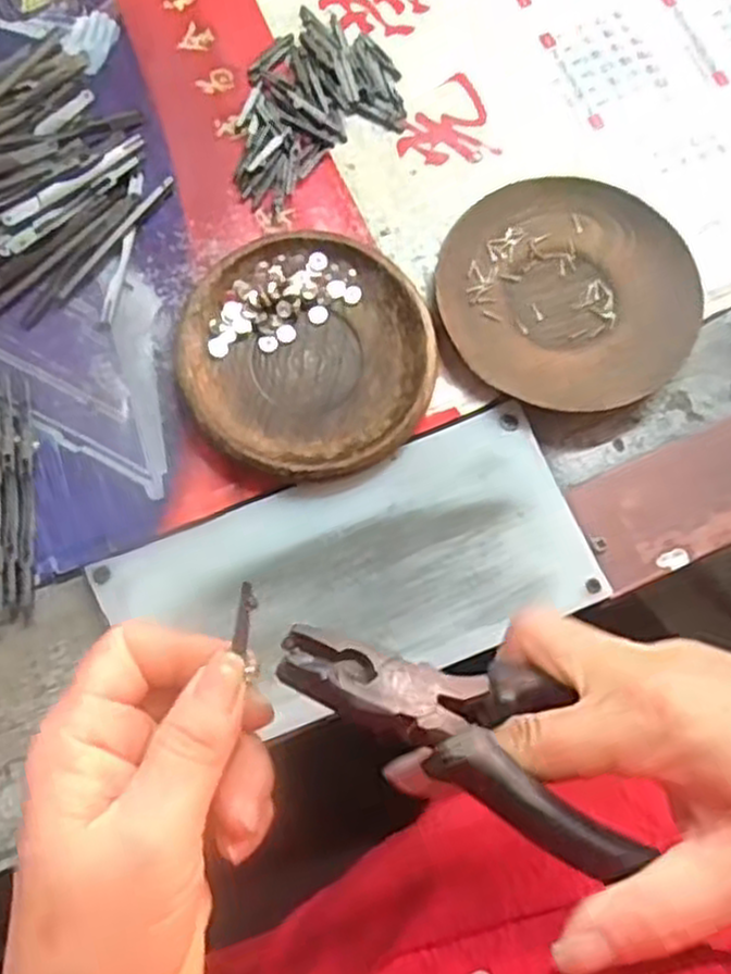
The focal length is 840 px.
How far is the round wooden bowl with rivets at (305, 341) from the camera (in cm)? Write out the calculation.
Opposite edges: (174, 356), (438, 356)
Actual span ≈ 11.7 cm
Span in pixels = 438 − 174 = 264 px
Distance from the camera = focal length × actual span / span in pixels = 840 × 11.7 / 264 = 37.2 cm
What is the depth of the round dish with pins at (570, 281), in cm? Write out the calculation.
Opposite edges: (433, 294), (704, 294)
Actual span ≈ 12.4 cm
Span in pixels = 704 − 433 = 271 px
Distance from the camera = focal length × actual span / span in pixels = 840 × 12.4 / 271 = 38.4 cm
